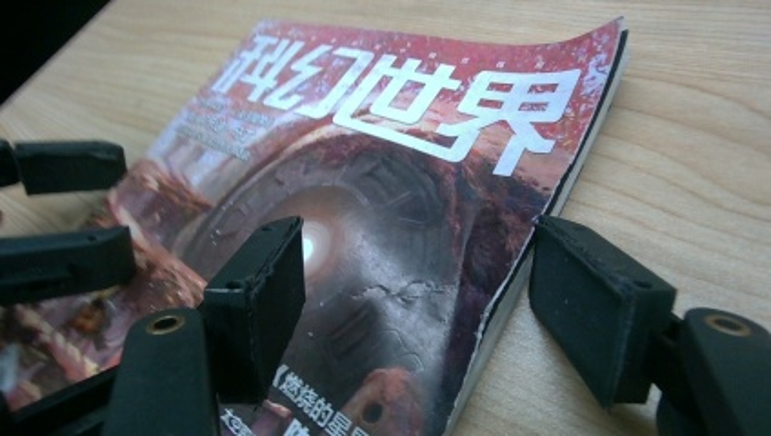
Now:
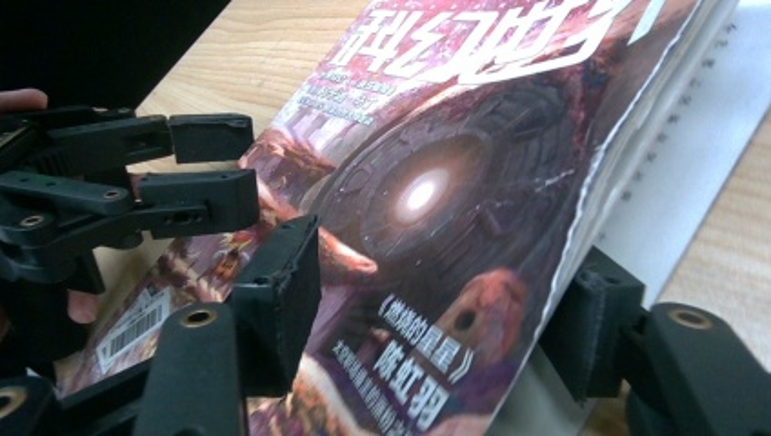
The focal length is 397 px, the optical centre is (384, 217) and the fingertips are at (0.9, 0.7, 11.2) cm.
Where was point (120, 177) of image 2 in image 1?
out of view
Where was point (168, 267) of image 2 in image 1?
[15, 320]
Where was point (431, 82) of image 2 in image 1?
[307, 117]
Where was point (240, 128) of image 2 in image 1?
[110, 159]
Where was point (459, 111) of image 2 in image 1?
[334, 157]
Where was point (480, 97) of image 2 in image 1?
[356, 147]
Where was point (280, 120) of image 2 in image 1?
[156, 149]
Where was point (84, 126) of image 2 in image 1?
out of view
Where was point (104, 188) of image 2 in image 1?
out of view
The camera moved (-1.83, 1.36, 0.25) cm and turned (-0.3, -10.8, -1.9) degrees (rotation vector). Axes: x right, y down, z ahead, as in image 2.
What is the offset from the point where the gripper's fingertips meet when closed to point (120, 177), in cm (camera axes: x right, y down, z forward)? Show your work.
Same point in image 1: out of view, so can't triangulate
Depth ≈ 19.8 cm
Right of the camera = (x - centre x) * depth / focal length = (120 - 384) * 19.8 / 397 = -13.2 cm
Down from the camera = (y - centre y) * depth / focal length = (177 - 217) * 19.8 / 397 = -2.0 cm
Offset = (right, down, depth) - fingertips = (-13.2, -2.0, 19.8) - (0.9, 0.7, 11.2) = (-14.1, -2.7, 8.6) cm
Is that point where the fingertips would close? no
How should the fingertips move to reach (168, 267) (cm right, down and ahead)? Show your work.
Same point in image 1: (15, 320)
Lens distortion: small
Without the rotation = (15, 320) rotated by (0.3, 10.8, 1.9) degrees = (133, 294)
Parallax in x = 133 - 168 = -35 px
Pixels from centre = 133 - 384 = -251 px
Depth = (focal length * move right - pixels from centre * move ahead) / parallax = (397 * (-1.83) - (-251) * 0.25) / (-35) = (-726.51 - (-62.75)) / (-35) = -663.76 / (-35) = 19.0 cm
Right of the camera ≈ -10.5 cm
Down from the camera ≈ 2.4 cm
Offset = (right, down, depth) - fingertips = (-10.5, 2.4, 19.0) - (0.9, 0.7, 11.2) = (-11.4, 1.7, 7.8) cm
Is that point where the fingertips would close? no
